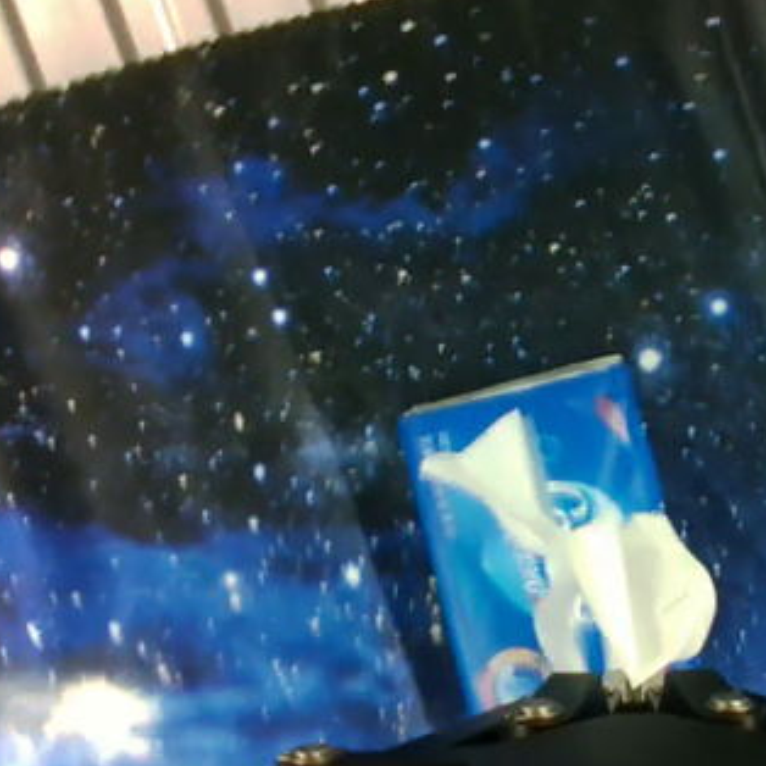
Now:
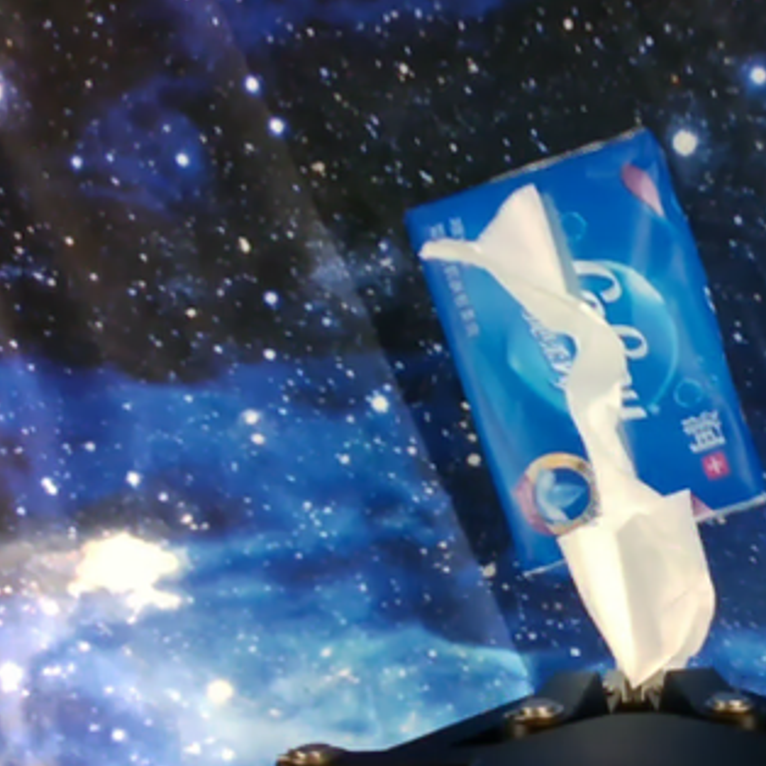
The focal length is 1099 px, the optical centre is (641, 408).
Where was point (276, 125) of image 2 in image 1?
[279, 315]
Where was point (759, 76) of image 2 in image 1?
[719, 307]
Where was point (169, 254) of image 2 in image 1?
[166, 424]
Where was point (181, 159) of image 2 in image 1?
[185, 338]
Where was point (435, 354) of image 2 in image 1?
[408, 532]
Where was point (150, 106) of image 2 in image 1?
[159, 286]
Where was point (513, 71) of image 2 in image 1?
[501, 284]
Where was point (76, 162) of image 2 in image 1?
[85, 332]
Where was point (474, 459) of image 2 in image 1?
[436, 630]
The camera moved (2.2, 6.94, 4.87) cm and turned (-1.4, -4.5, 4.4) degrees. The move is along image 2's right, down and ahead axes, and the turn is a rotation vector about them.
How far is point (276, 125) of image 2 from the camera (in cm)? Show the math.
In image 1: (279, 315)
Lens distortion: small
Without the rotation = (279, 315) rotated by (1.4, 4.5, -4.4) degrees = (365, 315)
Shift in y = 315 - 125 = 190 px
Pixels from centre = 315 - 408 = -93 px
Depth = (focal length * move down - pixels from centre * move ahead) / shift = (1099 * 6.94 - (-93) * 4.87) / 190 = (7627.06 - (-452.91)) / 190 = 8079.97 / 190 = 42.5 cm
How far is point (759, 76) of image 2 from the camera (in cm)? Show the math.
In image 1: (719, 307)
Lens distortion: small
Without the rotation = (719, 307) rotated by (1.4, 4.5, -4.4) degrees = (798, 270)
Shift in y = 270 - 76 = 194 px
Pixels from centre = 270 - 408 = -138 px
Depth = (focal length * move down - pixels from centre * move ahead) / shift = (1099 * 6.94 - (-138) * 4.87) / 194 = (7627.06 - (-672.06)) / 194 = 8299.12 / 194 = 42.8 cm
